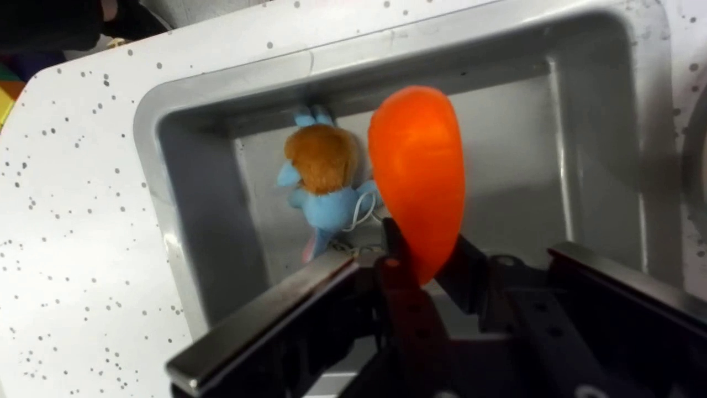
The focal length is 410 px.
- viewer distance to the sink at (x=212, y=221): 0.257 m
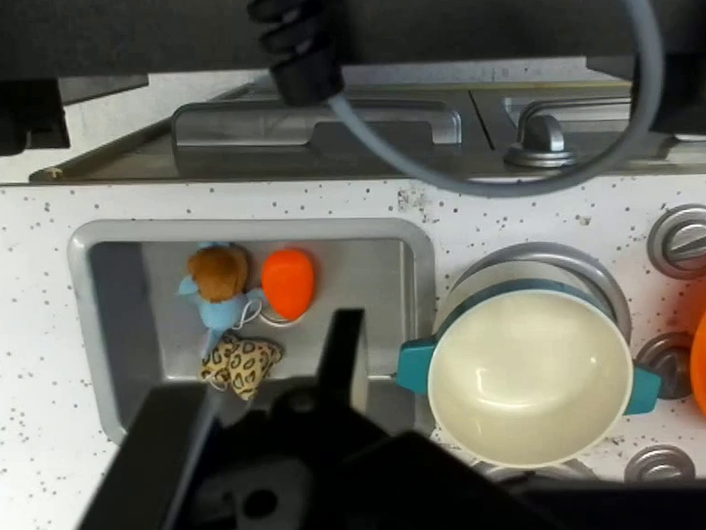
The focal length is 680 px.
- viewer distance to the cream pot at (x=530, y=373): 0.469 m
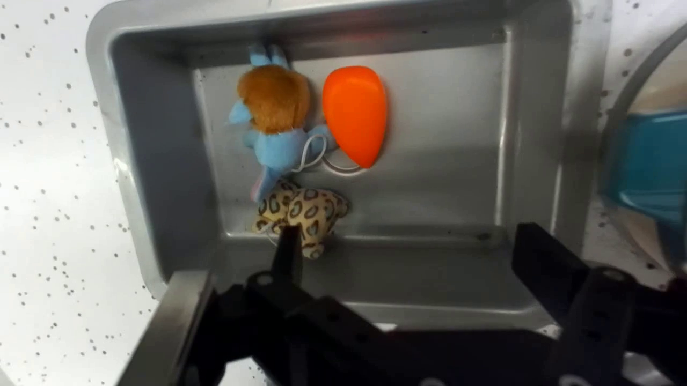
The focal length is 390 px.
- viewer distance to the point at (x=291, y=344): 0.096 m
